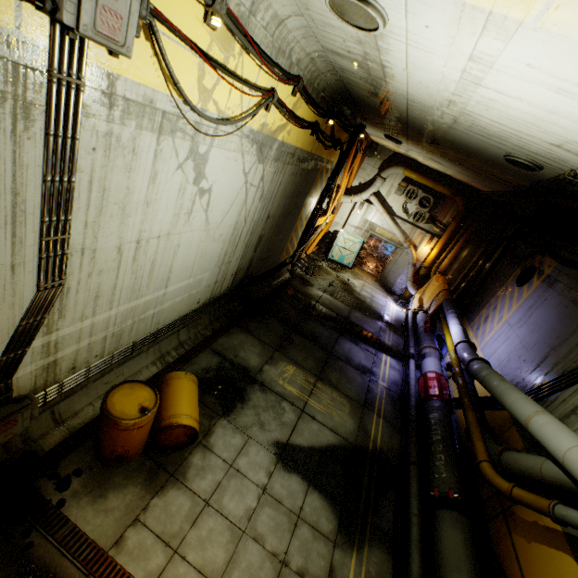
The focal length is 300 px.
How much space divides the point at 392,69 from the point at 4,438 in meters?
8.07

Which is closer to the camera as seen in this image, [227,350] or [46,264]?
[46,264]

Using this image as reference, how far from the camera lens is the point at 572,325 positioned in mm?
7166

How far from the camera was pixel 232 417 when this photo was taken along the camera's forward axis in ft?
21.5

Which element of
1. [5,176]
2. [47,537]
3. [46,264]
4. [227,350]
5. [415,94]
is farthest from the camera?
[227,350]

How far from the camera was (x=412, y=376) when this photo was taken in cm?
1046

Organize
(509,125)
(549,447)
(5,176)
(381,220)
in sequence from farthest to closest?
(381,220)
(509,125)
(549,447)
(5,176)

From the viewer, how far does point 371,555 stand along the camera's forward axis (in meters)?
5.34

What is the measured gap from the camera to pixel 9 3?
2.15 meters

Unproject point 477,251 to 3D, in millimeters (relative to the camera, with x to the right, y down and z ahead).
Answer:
(10685, -2141, 16718)

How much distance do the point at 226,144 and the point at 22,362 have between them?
446 cm

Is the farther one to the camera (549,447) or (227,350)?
(227,350)

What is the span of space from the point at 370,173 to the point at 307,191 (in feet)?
28.4

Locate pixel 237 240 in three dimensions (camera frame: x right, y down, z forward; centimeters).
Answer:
(-134, -128, 775)

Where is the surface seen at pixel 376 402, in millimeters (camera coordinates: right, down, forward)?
(2644, 3409, 8955)

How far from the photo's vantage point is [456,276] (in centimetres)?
1758

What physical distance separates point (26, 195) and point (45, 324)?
5.93 ft

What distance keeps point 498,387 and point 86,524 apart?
7.79 meters

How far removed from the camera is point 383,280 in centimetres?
1930

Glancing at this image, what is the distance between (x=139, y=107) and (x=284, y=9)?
287 cm

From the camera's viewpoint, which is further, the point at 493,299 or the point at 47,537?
the point at 493,299

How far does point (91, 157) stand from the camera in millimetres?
3263

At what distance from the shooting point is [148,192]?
13.9 ft
